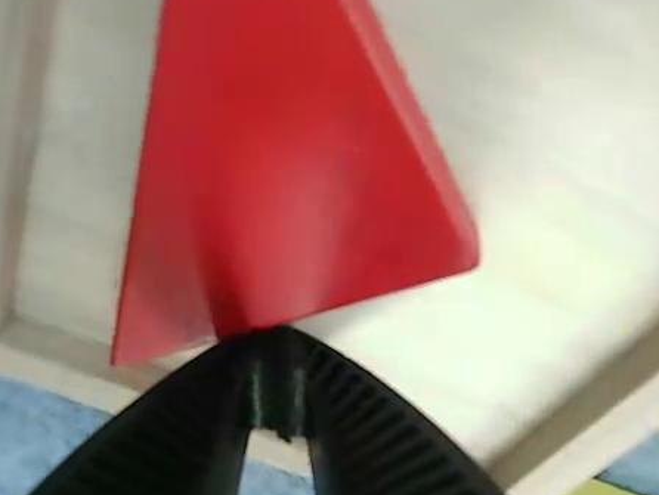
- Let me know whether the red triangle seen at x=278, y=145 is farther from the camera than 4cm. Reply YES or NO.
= YES
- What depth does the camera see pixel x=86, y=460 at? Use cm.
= 8.8
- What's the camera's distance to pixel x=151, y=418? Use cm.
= 9.6
